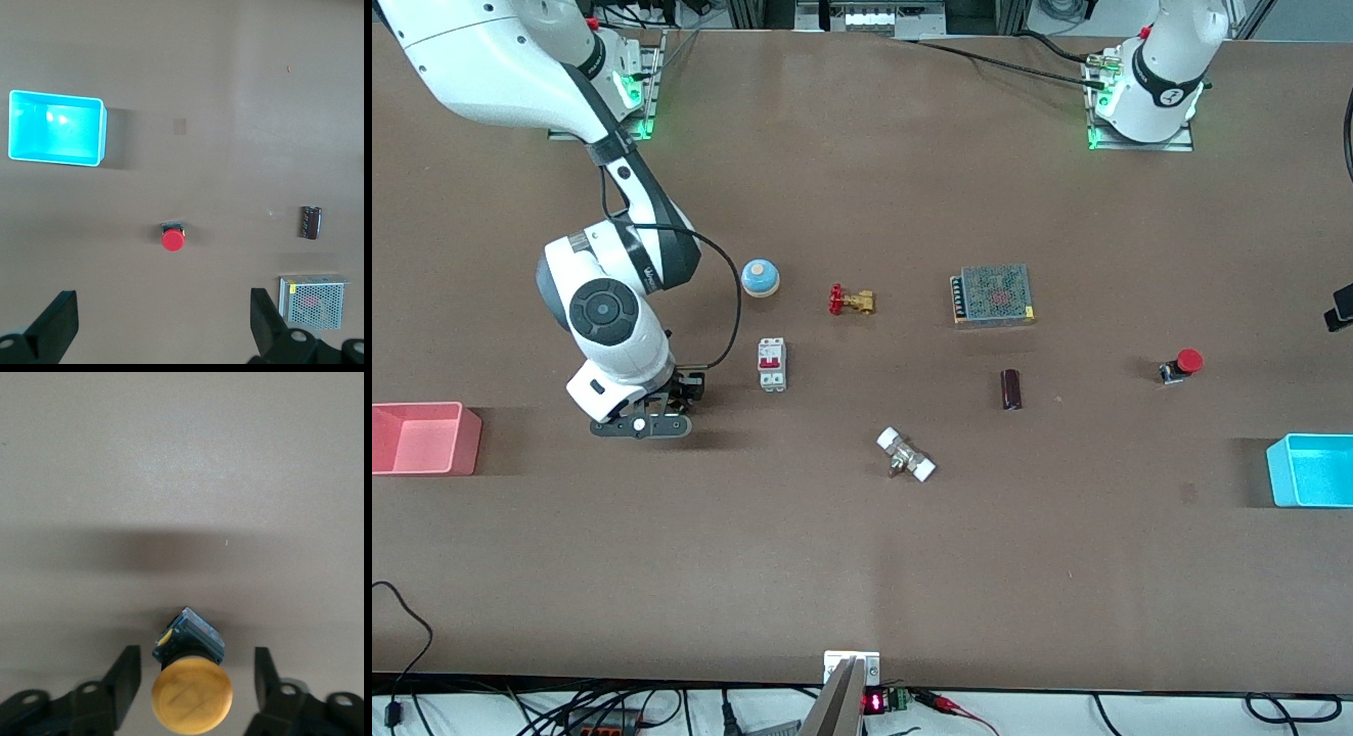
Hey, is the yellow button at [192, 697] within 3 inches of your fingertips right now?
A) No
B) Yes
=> B
